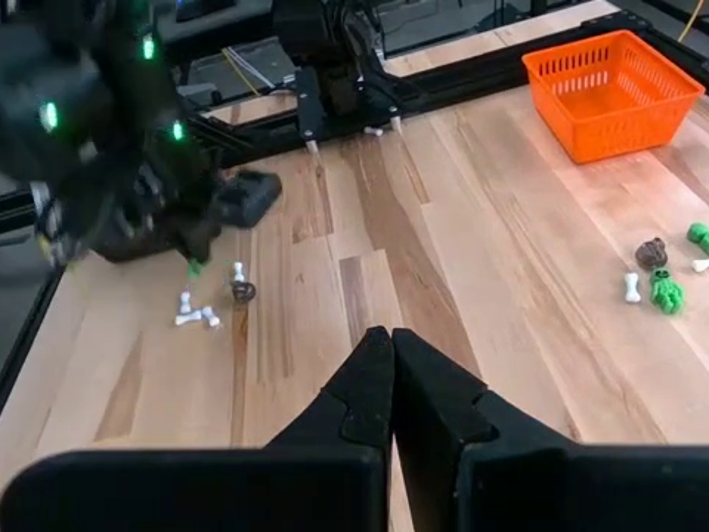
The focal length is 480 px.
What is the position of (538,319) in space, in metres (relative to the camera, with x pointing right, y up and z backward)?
(0.136, -0.040, -0.355)

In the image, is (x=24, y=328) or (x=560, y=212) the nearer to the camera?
(x=560, y=212)

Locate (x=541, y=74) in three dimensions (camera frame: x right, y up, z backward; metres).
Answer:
(0.209, 0.214, -0.534)

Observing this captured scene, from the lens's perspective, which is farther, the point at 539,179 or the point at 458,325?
the point at 539,179

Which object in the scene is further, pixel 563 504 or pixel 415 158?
pixel 415 158

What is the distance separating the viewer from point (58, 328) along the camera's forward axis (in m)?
0.471

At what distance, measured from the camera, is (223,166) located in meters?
0.611

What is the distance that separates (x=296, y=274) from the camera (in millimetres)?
449

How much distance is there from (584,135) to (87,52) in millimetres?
395

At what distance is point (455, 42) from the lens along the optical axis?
717 mm

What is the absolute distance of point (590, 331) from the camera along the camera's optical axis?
13.32 inches

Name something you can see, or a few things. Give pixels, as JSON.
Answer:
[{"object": "small green bone-shaped trinket", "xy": [195, 266]}]

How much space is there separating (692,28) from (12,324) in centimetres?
315.7

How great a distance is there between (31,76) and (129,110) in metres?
0.056

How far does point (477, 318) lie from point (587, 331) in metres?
0.076

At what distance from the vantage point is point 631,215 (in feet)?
1.328

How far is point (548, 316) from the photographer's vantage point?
354 millimetres

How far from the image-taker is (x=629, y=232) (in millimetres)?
392
